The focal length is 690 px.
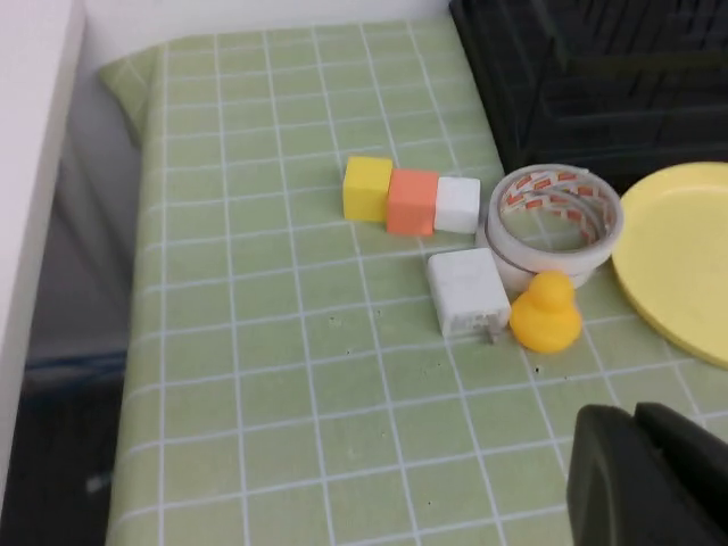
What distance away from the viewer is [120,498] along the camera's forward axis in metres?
0.405

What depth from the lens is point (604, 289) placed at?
501mm

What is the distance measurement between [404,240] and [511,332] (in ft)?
0.363

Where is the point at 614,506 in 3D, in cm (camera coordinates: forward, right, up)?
(8.2, 3.0, -2.6)

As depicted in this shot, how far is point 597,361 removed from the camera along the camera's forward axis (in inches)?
18.25

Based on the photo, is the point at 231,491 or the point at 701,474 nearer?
the point at 701,474

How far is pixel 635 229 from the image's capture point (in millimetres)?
528

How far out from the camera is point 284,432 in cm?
42.7

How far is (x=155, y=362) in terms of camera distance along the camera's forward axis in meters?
0.458

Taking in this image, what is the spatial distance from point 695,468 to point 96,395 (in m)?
1.296

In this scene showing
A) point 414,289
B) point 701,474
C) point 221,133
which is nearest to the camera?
point 701,474

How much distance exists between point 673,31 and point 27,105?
597 mm

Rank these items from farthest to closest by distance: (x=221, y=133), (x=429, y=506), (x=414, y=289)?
(x=221, y=133) → (x=414, y=289) → (x=429, y=506)

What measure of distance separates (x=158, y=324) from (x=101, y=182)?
453 millimetres

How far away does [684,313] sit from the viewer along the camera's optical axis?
1.586ft

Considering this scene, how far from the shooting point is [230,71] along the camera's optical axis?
2.168ft

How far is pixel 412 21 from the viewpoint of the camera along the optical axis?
722mm

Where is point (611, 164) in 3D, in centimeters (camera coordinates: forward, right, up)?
(54.2, 19.6, 9.7)

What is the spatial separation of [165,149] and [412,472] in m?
0.348

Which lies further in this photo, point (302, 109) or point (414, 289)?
point (302, 109)

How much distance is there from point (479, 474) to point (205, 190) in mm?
310

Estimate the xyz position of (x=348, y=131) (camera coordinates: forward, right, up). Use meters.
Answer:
(0.607, -0.010, 0.138)

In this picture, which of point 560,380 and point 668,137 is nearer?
point 560,380
